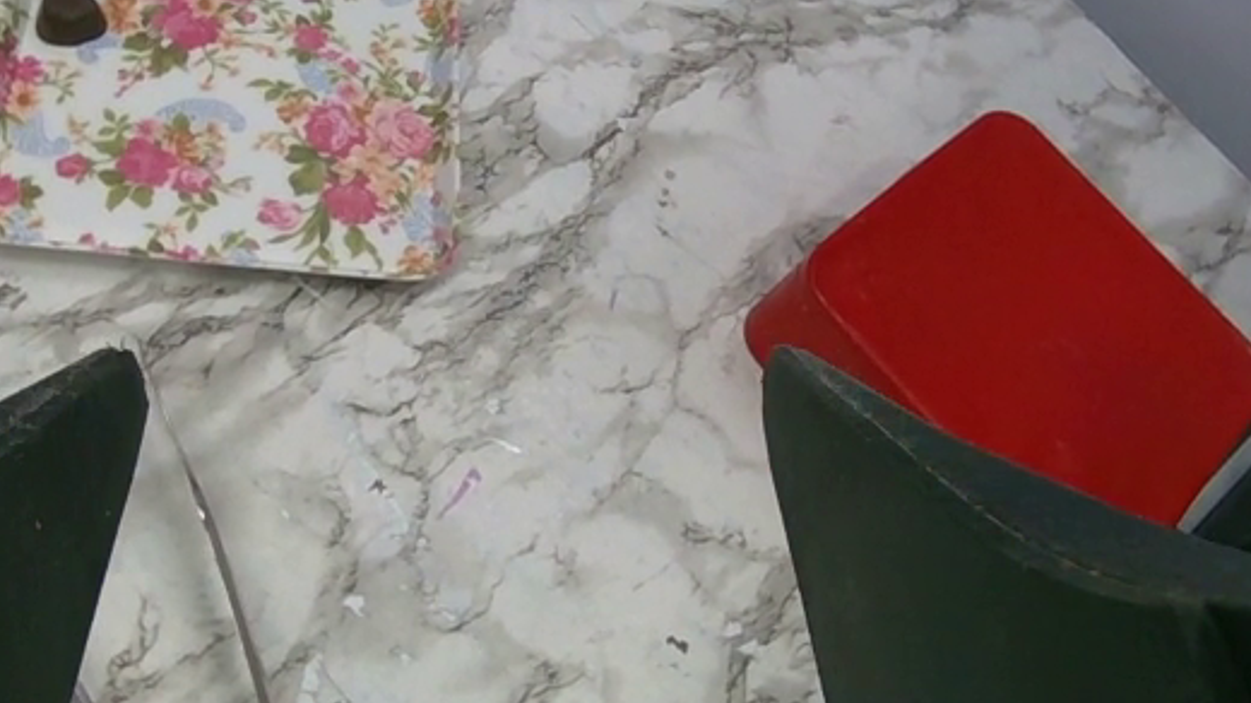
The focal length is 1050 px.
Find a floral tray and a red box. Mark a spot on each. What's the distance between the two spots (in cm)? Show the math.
Floral tray: at (232, 136), depth ≈ 48.0 cm
Red box: at (989, 297), depth ≈ 46.9 cm
Offset in the image plane ≈ 35.3 cm
Depth offset = 48.0 − 46.9 = 1.1 cm
Distance = √(offset in the image plane² + depth offset²) = √(35.3² + 1.1²) = 35.3 cm
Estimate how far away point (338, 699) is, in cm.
37.9
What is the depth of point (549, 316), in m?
0.482
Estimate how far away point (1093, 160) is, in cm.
63.5
